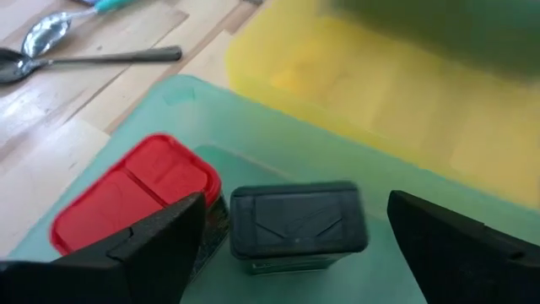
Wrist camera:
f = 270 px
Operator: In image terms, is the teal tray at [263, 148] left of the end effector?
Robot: yep
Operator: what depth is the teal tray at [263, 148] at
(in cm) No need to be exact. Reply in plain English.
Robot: Somewhere near 22 cm.
